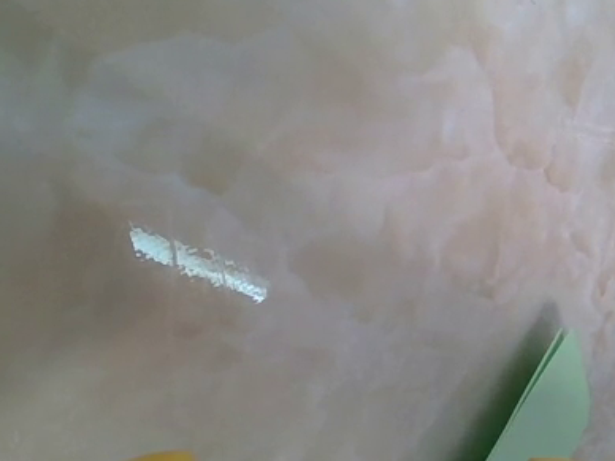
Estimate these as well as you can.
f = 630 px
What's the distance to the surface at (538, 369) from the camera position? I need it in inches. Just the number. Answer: 8.9
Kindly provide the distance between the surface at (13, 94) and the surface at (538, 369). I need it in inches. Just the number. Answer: 7.8
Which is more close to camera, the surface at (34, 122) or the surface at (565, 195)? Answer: surface at (34, 122)
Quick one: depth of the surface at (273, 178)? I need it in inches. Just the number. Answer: 5.2
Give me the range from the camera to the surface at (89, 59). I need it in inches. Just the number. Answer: 4.1
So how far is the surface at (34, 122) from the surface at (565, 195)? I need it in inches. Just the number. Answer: 6.8
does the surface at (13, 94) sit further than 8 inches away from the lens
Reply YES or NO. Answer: NO
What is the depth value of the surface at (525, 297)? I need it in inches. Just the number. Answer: 8.3
